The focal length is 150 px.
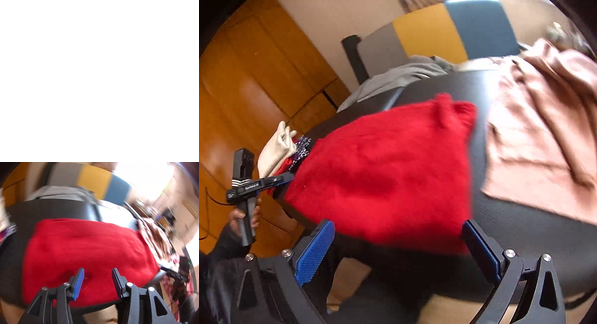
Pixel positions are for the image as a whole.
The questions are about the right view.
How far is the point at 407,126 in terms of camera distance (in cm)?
23.2

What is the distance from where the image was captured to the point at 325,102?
4.082 feet

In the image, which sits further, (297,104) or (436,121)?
(297,104)

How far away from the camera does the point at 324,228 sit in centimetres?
9.6

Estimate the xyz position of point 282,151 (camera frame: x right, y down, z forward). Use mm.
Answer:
(-457, -91, 484)

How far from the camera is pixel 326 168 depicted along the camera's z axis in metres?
0.276

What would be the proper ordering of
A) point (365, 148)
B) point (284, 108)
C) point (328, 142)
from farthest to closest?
point (284, 108)
point (328, 142)
point (365, 148)

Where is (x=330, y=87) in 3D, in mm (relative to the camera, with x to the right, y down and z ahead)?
(-682, -891, 1274)

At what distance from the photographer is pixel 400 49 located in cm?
78.2

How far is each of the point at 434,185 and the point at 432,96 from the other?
0.290 meters

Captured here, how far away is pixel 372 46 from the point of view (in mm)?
834

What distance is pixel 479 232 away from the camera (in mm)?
87

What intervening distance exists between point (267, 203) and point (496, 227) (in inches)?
52.03

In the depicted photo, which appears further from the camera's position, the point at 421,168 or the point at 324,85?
the point at 324,85

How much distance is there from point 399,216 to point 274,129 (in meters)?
1.284

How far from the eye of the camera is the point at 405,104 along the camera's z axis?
1.267 feet

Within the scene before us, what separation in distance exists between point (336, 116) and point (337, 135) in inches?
17.54
